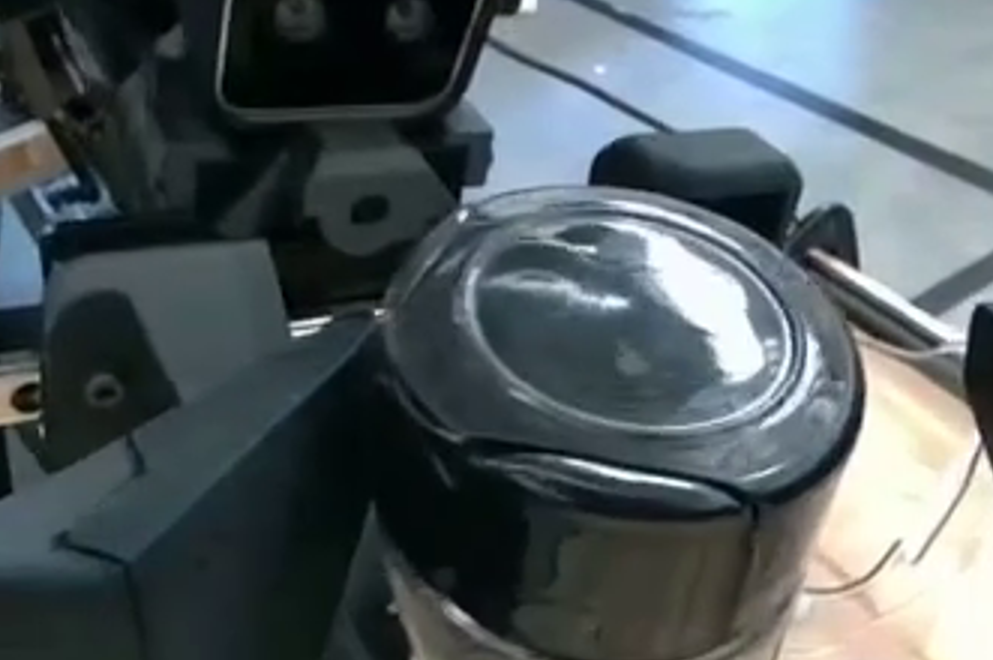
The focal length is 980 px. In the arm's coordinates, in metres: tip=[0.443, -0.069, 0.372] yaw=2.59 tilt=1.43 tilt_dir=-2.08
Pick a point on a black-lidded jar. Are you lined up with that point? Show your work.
Black-lidded jar: at (625, 364)
Spot straight below the gripper: (706, 359)
Error right in the image: about -0.005 m
Error up in the image: about -0.020 m
Image right, in the arm's axes = (cos(yaw), sin(yaw)) = (cos(2.59), sin(2.59)) = (-0.852, 0.524)
Image up, in the arm's axes = (-sin(yaw), cos(yaw)) = (-0.524, -0.852)
Move = error right * image right + error up * image up = -0.005 * (-0.852, 0.524) + (-0.020) * (-0.524, -0.852) = (0.015, 0.014) m
Goal = tip + move = (0.443, -0.069) + (0.015, 0.014) = (0.458, -0.055) m
Distance to move = sqrt(0.015^2 + 0.014^2) = 0.021 m
Lined up (within 0.02 m)? 0.021 >= 0.02, so no
